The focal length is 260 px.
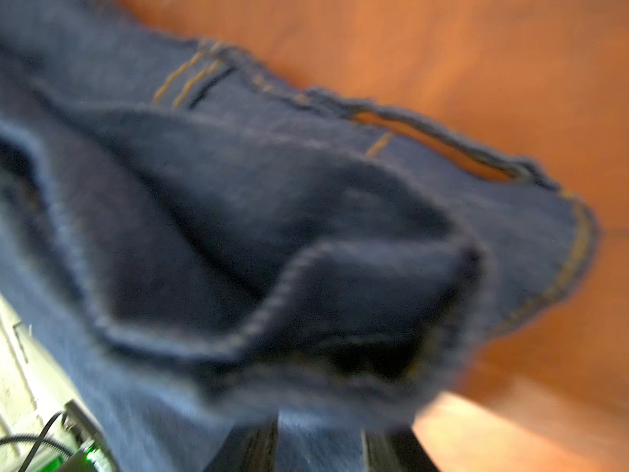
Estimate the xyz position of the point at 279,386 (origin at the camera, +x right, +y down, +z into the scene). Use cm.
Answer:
(-1.0, 4.2, 8.0)

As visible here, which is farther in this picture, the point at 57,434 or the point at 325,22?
the point at 57,434

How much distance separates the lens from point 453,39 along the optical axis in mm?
65

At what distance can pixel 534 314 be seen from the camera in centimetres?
7.2

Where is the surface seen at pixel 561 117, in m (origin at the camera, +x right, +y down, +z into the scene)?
(0.057, -0.025, 0.059)

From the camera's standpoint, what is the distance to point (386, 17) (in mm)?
70

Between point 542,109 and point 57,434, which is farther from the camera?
point 57,434

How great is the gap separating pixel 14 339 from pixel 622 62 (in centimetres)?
78.2

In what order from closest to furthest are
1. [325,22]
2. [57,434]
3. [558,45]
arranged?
[558,45]
[325,22]
[57,434]

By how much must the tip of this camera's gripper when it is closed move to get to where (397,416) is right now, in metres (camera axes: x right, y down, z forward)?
(0.021, -0.004, -0.025)

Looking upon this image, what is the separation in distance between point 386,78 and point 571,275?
6.8 centimetres

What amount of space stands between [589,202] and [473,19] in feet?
0.160

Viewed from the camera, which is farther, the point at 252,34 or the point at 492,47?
the point at 252,34

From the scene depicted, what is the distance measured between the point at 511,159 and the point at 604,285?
0.036 metres

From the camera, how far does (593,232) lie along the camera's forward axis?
0.061 meters

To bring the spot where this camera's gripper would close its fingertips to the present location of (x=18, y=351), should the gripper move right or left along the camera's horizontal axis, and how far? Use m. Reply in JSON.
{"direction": "left", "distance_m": 0.553}

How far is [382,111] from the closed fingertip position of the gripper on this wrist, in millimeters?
87

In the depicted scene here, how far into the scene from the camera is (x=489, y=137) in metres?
0.067

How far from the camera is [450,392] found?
92 mm

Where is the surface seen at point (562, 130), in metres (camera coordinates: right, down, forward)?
(0.057, -0.023, 0.059)

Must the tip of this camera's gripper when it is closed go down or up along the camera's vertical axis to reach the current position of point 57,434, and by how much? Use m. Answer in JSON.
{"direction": "down", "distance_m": 0.249}

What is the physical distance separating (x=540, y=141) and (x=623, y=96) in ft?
0.048

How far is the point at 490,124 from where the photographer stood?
6.6cm

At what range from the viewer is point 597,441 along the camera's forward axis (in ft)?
0.242

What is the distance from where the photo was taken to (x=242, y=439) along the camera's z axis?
6.4cm

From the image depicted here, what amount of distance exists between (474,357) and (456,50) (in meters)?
0.084

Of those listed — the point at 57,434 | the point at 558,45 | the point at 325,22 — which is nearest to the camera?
the point at 558,45
